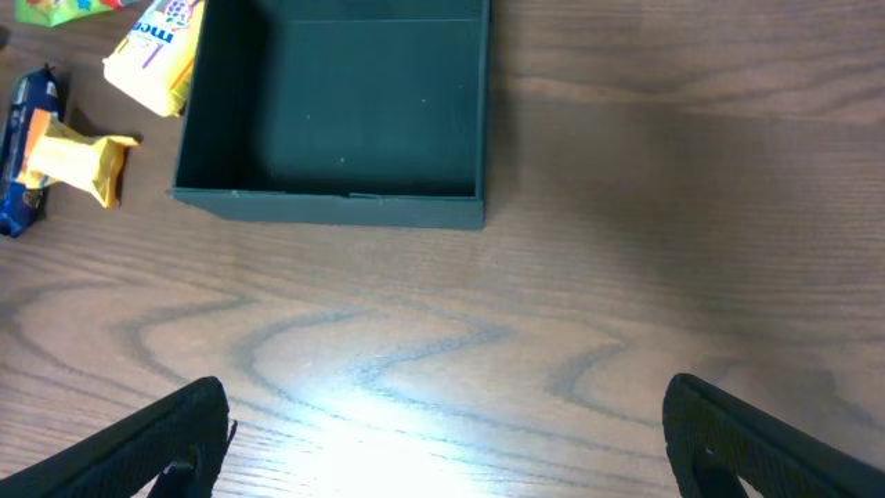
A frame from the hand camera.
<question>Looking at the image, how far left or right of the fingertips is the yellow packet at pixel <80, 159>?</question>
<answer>Left 11.1 inches.</answer>
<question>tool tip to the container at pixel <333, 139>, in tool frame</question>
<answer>Left 3.4 inches, up 0.0 inches and forward 11.5 inches.</answer>
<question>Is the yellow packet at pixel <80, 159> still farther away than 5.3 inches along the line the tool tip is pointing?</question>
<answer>Yes.</answer>
